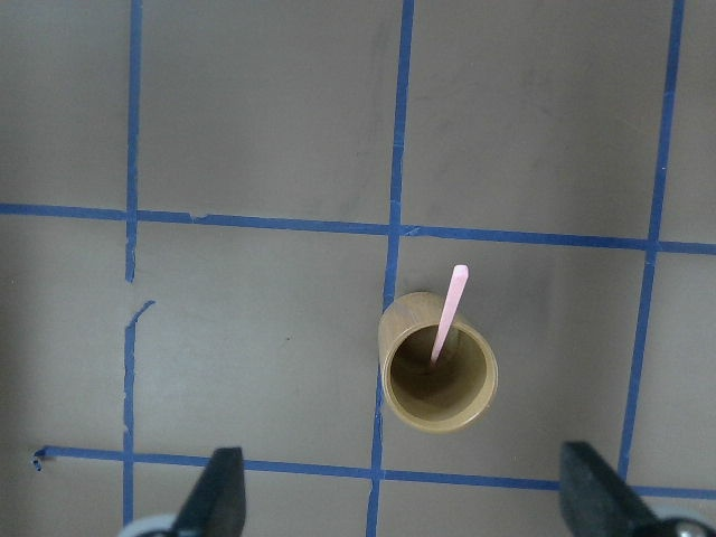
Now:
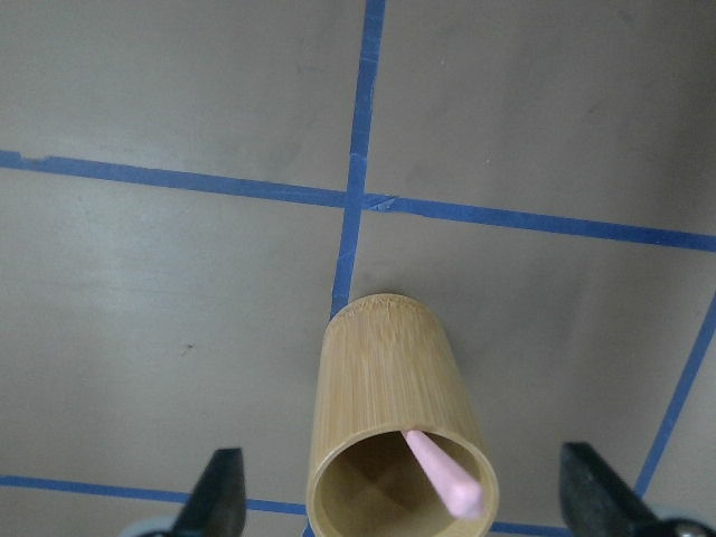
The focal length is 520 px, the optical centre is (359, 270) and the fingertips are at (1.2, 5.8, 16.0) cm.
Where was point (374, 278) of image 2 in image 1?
[410, 281]
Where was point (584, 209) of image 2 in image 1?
[541, 226]
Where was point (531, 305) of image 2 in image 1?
[518, 295]
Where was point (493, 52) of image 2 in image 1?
[471, 136]
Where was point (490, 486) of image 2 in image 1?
[493, 370]
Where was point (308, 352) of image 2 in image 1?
[368, 339]
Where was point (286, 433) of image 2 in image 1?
[355, 403]
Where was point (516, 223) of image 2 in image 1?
[499, 238]
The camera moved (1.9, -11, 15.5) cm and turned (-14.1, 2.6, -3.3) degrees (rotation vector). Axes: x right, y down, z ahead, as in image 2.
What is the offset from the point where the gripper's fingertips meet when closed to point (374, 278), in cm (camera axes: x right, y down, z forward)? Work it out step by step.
Match in image 1: (410, 281)
Lens distortion: small
Corrected for the turn = (410, 281) rotated by (14.1, -2.6, 3.3) degrees = (390, 154)
Shift in y = 154 − 278 = -124 px
Pixels from centre = 154 − 270 = -116 px
Depth = (focal length × move down − pixels from centre × move ahead) ÷ shift = (520 × (-11) − (-116) × 15.5) ÷ (-124) = (-5720 − (-1798)) ÷ (-124) = -3922 ÷ (-124) = 31.6 cm
Right of the camera = (x − centre x) × depth ÷ focal length = (374 − 359) × 31.6 ÷ 520 = 0.9 cm
Down from the camera = (y − centre y) × depth ÷ focal length = (278 − 270) × 31.6 ÷ 520 = 0.5 cm
From the fingertips = (right, down, depth) − fingertips = (0.9, 0.5, 31.6) − (1.2, 5.8, 16.0) = (-0.3, -5.3, 15.6) cm
Would closing now pinch that exact spot? no
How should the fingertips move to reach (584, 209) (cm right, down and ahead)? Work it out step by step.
Match in image 1: (541, 226)
Lens distortion: small
Corrected for the turn = (541, 226) rotated by (14.1, -2.6, 3.3) degrees = (529, 104)
Shift in y = 104 − 209 = -105 px
Pixels from centre = 104 − 270 = -166 px
Depth = (focal length × move down − pixels from centre × move ahead) ÷ shift = (520 × (-11) − (-166) × 15.5) ÷ (-105) = (-5720 − (-2573)) ÷ (-105) = -3147 ÷ (-105) = 30.0 cm
Right of the camera = (x − centre x) × depth ÷ focal length = (584 − 359) × 30.0 ÷ 520 = 13.0 cm
Down from the camera = (y − centre y) × depth ÷ focal length = (209 − 270) × 30.0 ÷ 520 = -3.5 cm
From the fingertips = (right, down, depth) − fingertips = (13.0, -3.5, 30.0) − (1.2, 5.8, 16.0) = (11.8, -9.3, 14.0) cm
Would closing now pinch that exact spot? no
